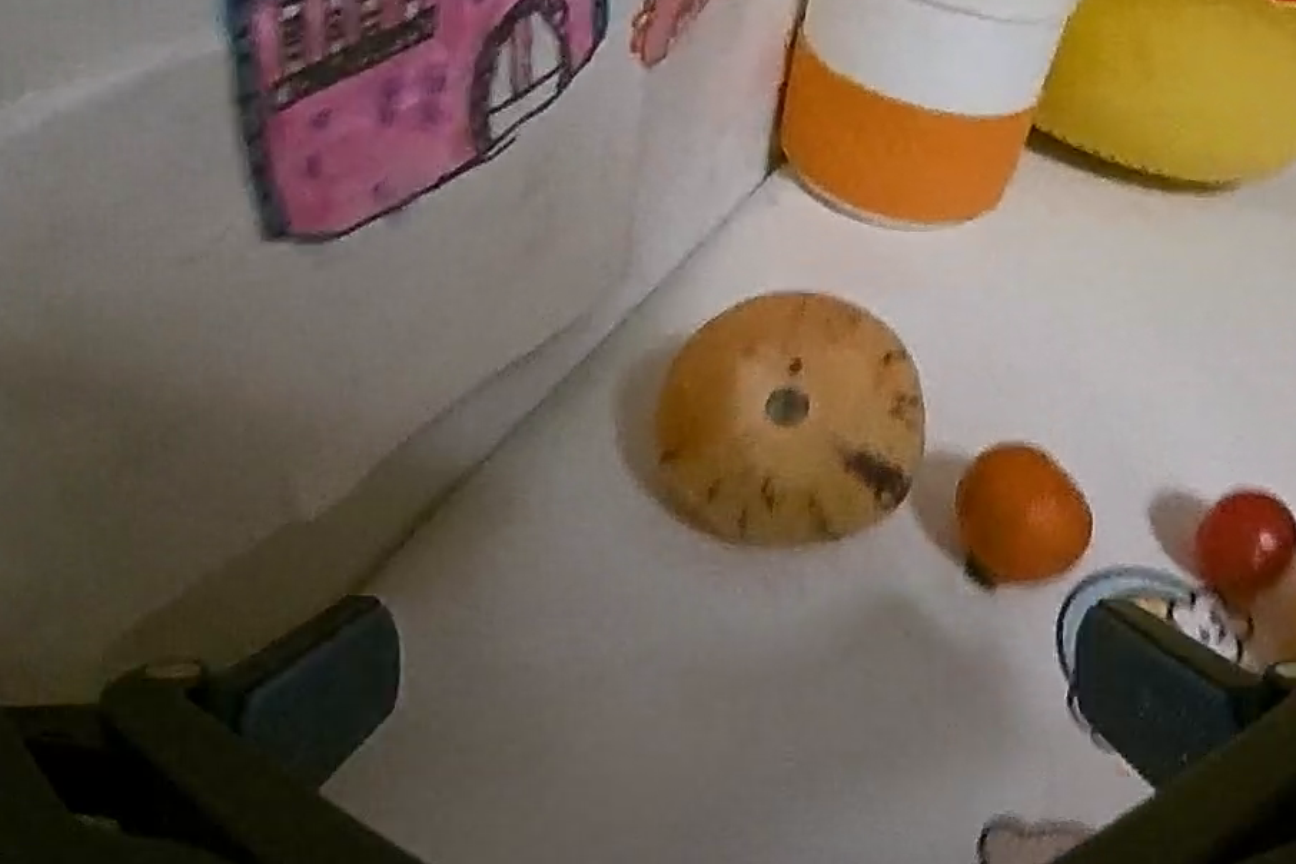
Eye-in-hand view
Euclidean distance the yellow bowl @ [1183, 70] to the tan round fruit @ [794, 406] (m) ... 0.225
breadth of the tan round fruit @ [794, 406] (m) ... 0.049
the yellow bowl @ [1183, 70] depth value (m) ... 0.330
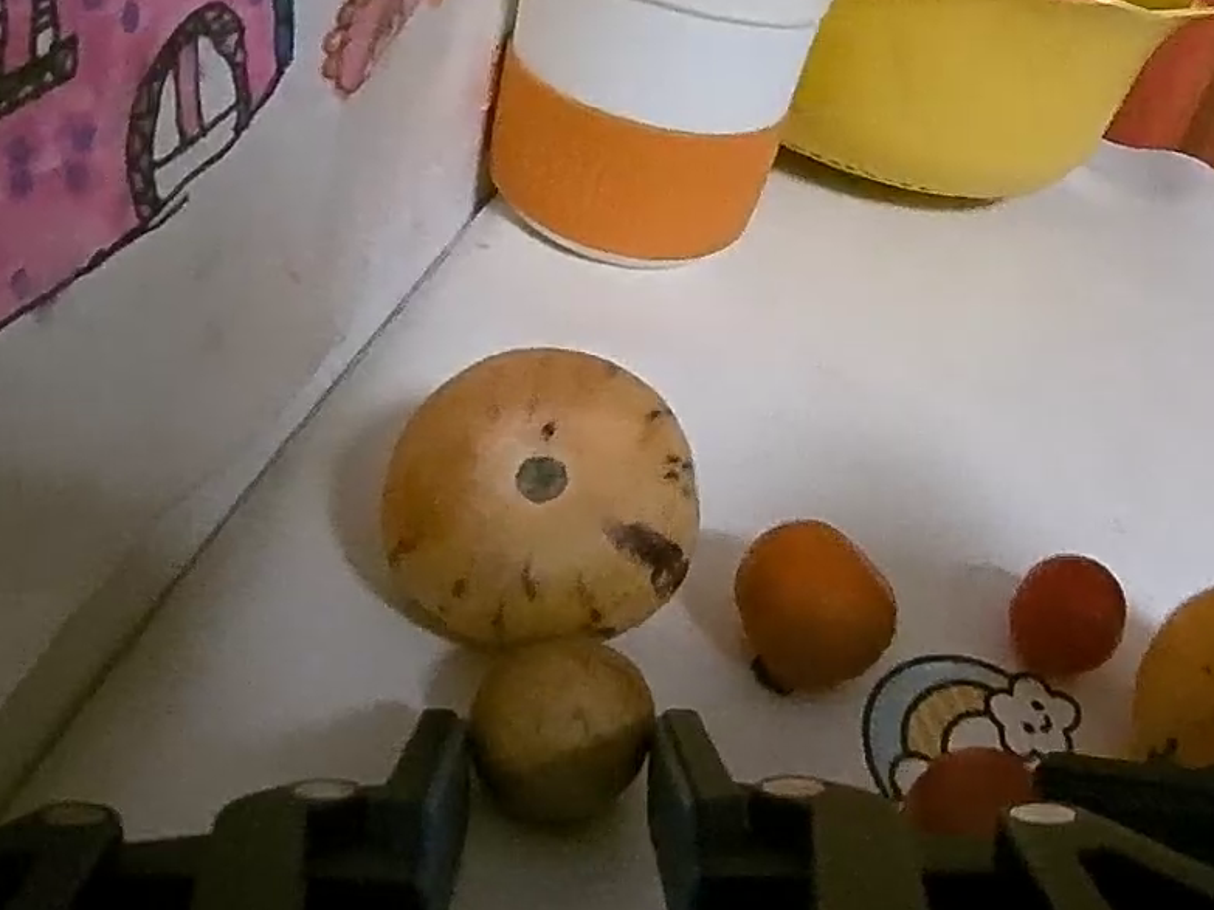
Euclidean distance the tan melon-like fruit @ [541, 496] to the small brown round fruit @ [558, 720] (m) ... 0.033
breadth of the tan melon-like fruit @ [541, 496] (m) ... 0.049
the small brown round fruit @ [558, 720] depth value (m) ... 0.155
